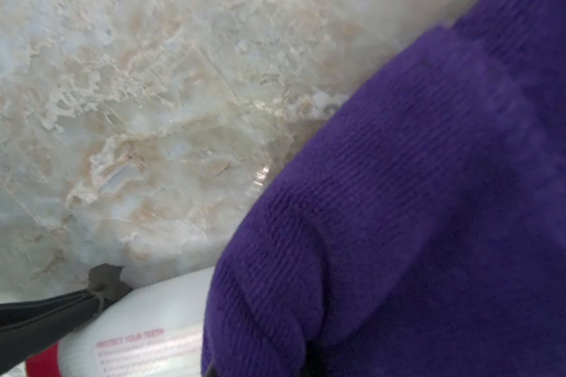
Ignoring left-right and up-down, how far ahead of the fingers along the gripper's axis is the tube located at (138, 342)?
1.4 centimetres
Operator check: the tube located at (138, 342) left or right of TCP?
left
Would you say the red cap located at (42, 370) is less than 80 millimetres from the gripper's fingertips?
no
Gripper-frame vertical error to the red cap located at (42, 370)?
3.5 centimetres down
